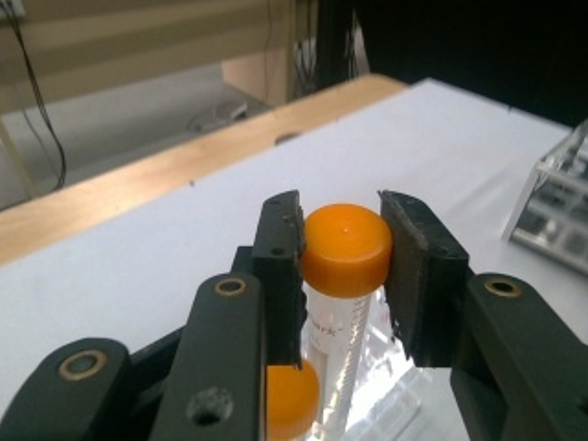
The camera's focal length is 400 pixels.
Q1. So how far away from us is the orange cap at (346, 250) in this picture in centimetres?
A1. Roughly 9.0 centimetres from the viewpoint.

Q2. Quick one: the surface at (440, 33) nearer the lens than the surface at (568, 19)? (Y/N)
A2. N

Q3. Looking at this photo, would you say the surface at (168, 239) is nearer to the camera than the surface at (344, 124)? (Y/N)
A3. Y

Q4. Now find how far the surface at (440, 33) is from the orange cap at (346, 250). (in centimetres)
A4. Approximately 130.1 centimetres.

